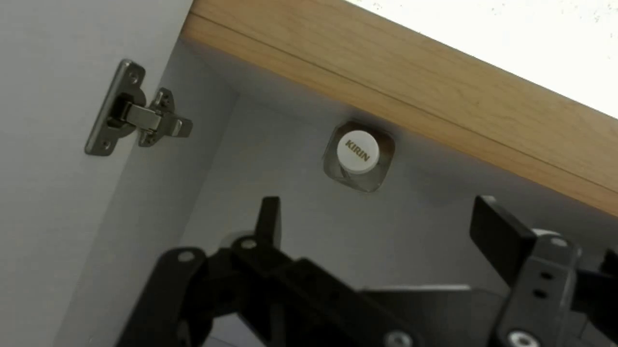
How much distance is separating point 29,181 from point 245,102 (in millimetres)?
376

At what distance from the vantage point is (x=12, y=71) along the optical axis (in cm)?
14.8

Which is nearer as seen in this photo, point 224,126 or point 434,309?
point 434,309

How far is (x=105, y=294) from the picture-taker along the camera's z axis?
35.6cm

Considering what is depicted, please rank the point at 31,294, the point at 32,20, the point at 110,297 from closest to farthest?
the point at 32,20
the point at 31,294
the point at 110,297

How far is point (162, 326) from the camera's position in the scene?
0.264 ft

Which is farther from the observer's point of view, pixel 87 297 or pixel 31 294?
pixel 87 297

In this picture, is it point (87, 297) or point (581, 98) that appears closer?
point (87, 297)

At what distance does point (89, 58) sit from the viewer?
0.186 m

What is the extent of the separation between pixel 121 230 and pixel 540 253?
13.00 inches

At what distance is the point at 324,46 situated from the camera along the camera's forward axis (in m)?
0.255

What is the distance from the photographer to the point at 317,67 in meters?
0.255

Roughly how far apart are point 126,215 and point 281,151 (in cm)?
25.8

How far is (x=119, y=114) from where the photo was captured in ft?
0.741

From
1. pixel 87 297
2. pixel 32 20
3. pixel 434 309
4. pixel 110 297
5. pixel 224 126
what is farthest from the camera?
pixel 224 126

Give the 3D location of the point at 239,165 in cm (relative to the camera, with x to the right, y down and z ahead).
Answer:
(-11.0, -1.5, 54.3)

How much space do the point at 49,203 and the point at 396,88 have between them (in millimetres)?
231

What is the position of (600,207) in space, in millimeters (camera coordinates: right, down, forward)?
(216, 25, 265)

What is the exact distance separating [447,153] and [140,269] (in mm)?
366

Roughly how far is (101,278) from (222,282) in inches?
11.11

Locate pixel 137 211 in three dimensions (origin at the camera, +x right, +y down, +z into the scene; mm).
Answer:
(-168, 36, 343)

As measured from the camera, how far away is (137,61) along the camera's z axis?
22.5 cm

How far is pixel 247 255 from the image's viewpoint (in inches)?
4.29
